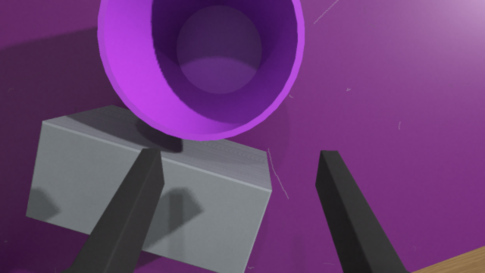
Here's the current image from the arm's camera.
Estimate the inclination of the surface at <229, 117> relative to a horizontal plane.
around 80 deg
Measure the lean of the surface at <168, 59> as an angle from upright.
around 10 deg
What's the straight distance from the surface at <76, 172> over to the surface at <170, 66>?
around 9 cm
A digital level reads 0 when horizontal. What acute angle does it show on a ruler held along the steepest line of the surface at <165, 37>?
around 80 deg
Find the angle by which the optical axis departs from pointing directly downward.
around 12 deg
